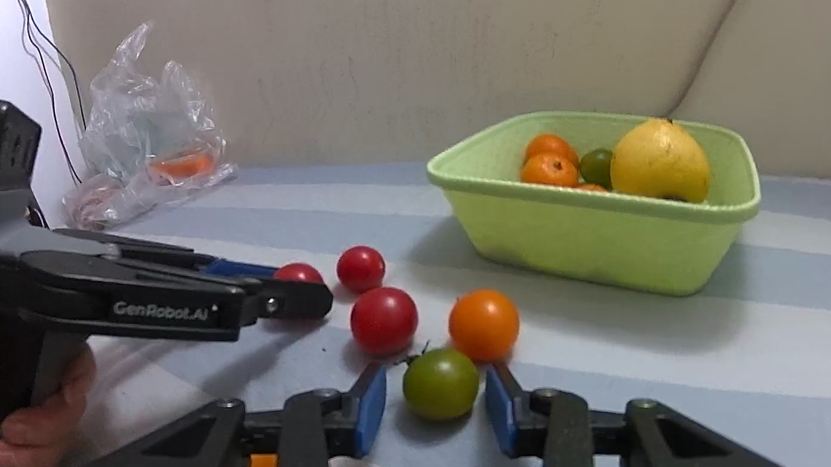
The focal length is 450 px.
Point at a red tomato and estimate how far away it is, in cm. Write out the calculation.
Location: (385, 312)
Edges: (350, 321), (418, 321)
Span in pixels = 418 - 350 = 68 px
Real span ~ 3.0 cm
Depth = focal length * real span / span in pixels = 450 * 3.0 / 68 = 19.9 cm
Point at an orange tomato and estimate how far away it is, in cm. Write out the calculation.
Location: (485, 320)
Edges: (484, 289), (484, 361)
Span in pixels = 361 - 289 = 72 px
Real span ~ 3.0 cm
Depth = focal length * real span / span in pixels = 450 * 3.0 / 72 = 18.8 cm
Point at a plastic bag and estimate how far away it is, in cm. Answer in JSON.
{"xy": [153, 145], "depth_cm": 49.1}
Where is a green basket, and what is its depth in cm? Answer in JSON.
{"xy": [651, 245], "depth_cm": 18.2}
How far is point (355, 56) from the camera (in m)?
0.409
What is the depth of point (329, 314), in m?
0.237
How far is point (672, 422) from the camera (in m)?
0.075
